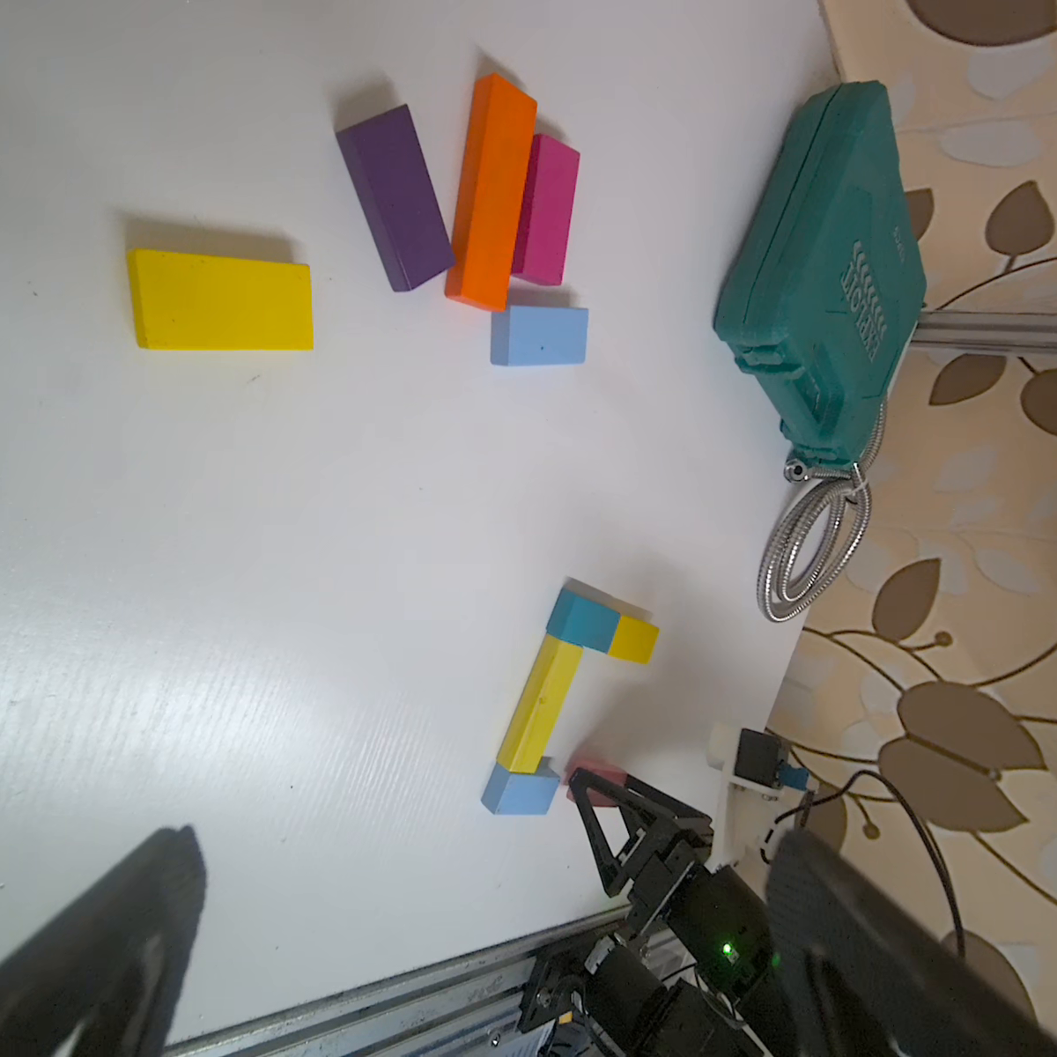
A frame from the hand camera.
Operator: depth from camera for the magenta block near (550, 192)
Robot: I'd say 11.4 inches.
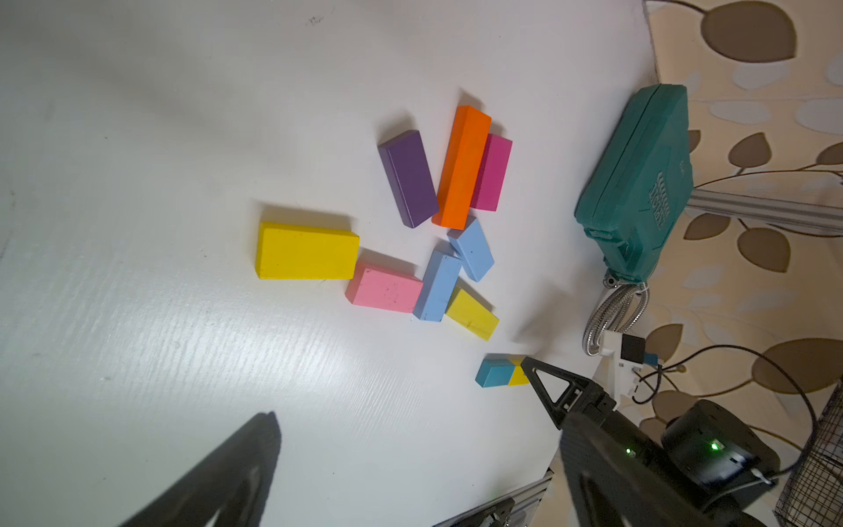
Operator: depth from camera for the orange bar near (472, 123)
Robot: I'd say 9.0 inches.
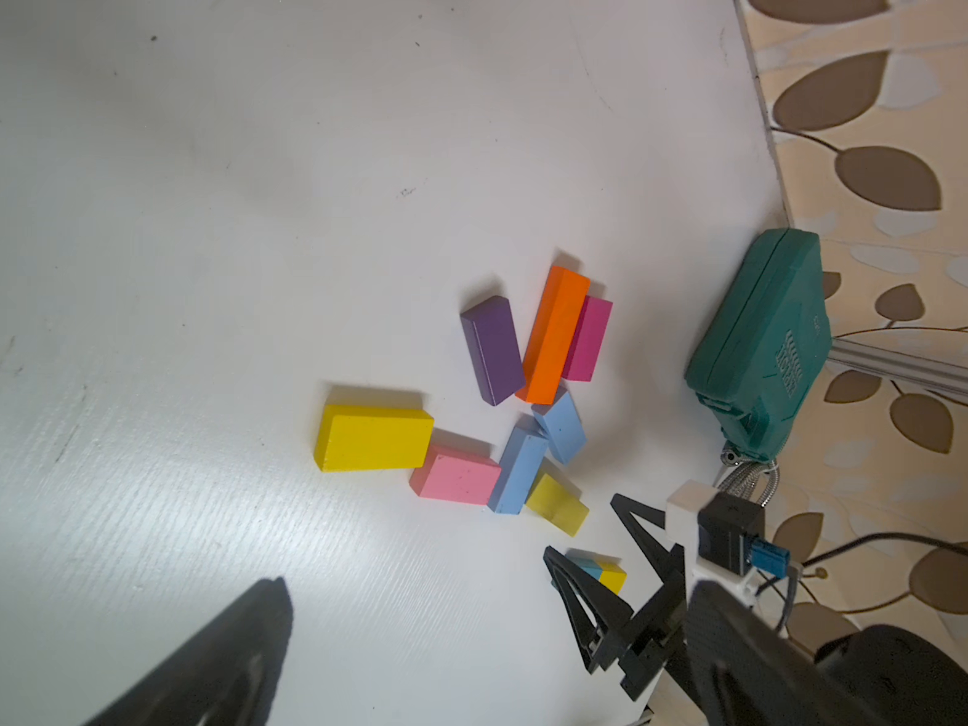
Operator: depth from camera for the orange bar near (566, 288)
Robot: I'd say 10.9 inches.
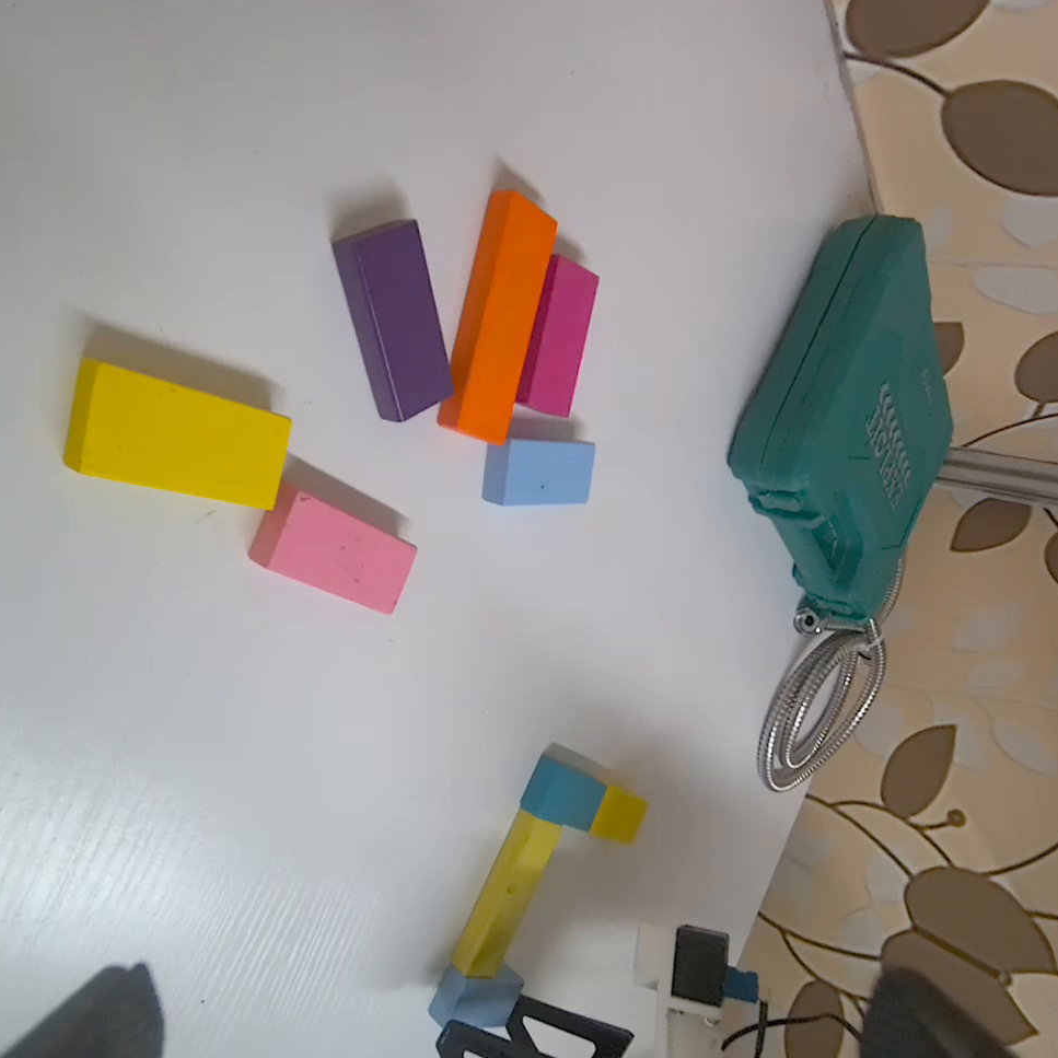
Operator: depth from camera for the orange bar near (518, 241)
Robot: I'd say 11.4 inches.
